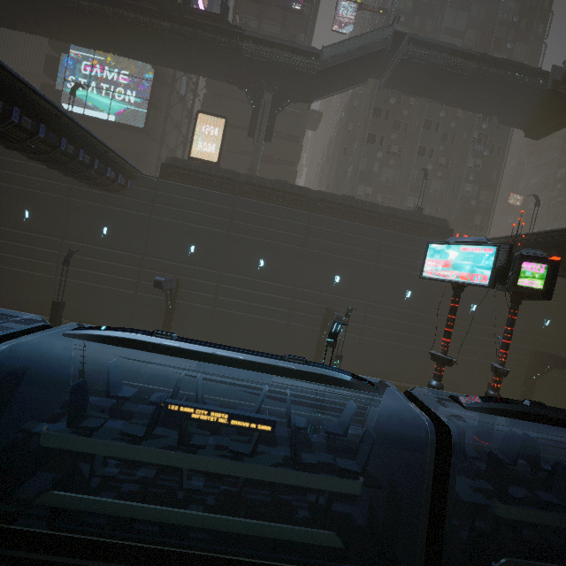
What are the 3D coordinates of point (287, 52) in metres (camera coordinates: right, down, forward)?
(0.38, -18.07, 22.20)

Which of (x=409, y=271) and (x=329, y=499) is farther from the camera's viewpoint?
(x=409, y=271)

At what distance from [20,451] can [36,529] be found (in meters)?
1.93

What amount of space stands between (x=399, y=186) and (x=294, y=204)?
17334mm

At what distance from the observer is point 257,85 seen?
82.0ft

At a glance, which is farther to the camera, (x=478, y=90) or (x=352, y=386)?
(x=478, y=90)

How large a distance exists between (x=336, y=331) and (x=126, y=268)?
18.1 m

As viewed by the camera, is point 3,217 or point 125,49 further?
point 125,49

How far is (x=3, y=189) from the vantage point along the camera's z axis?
20.8 m

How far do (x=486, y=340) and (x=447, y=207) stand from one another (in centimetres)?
1730

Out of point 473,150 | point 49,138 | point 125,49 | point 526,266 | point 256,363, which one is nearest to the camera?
point 256,363

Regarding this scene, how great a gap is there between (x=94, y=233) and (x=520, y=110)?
38.8 metres

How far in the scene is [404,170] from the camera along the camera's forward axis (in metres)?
33.5

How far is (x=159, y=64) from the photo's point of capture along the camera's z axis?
84.6 ft

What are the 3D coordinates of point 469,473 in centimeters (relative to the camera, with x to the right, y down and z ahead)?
(445, 456, 677)

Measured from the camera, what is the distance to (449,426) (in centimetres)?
543

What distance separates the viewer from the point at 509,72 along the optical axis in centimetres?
2327

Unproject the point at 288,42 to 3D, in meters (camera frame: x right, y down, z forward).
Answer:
(0.45, -18.75, 22.09)

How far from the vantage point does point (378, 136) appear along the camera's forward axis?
105 feet

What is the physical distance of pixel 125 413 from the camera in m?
6.26

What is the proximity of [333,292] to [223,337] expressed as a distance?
31.3ft

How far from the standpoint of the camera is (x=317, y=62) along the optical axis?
22344 millimetres

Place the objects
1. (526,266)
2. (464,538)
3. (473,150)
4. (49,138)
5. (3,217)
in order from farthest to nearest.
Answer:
(473,150)
(3,217)
(49,138)
(526,266)
(464,538)
